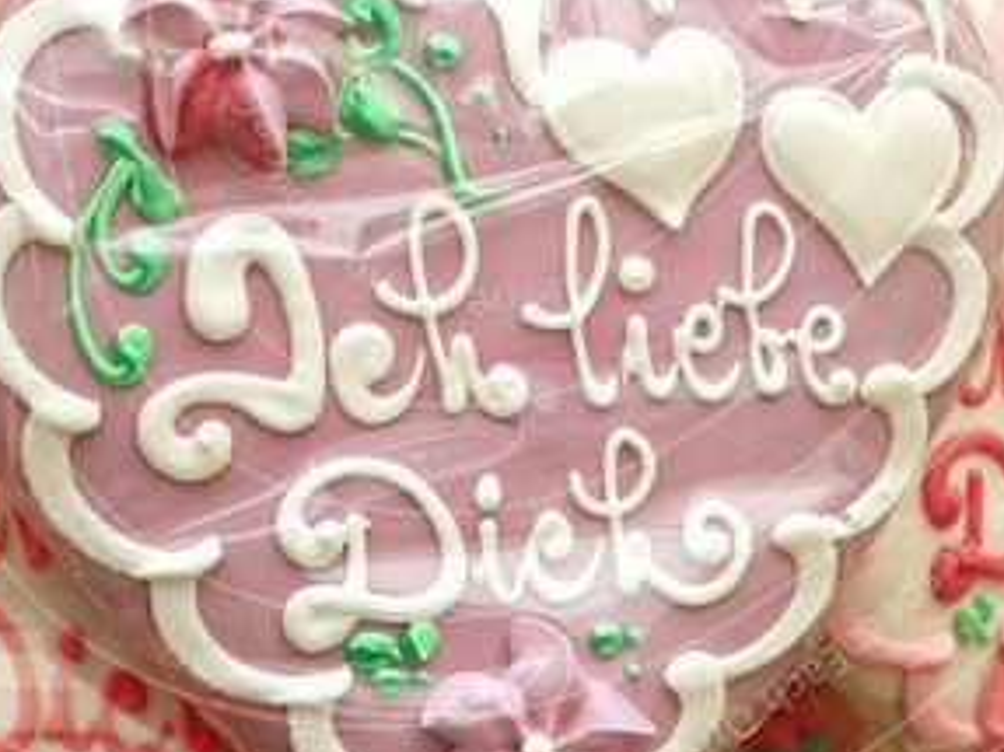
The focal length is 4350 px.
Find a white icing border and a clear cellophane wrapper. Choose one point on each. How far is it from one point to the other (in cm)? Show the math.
White icing border: pixel (522, 64), depth ≈ 61.9 cm
Clear cellophane wrapper: pixel (453, 229), depth ≈ 61.5 cm
Gap in the image plane ≈ 2.5 cm
Depth gap = 61.9 − 61.5 = 0.4 cm
Distance = √(gap in the image plane² + depth gap²) = √(2.5² + 0.4²) = 2.5 cm
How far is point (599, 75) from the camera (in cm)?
62.2
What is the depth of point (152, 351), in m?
0.605
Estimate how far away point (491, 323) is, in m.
0.617
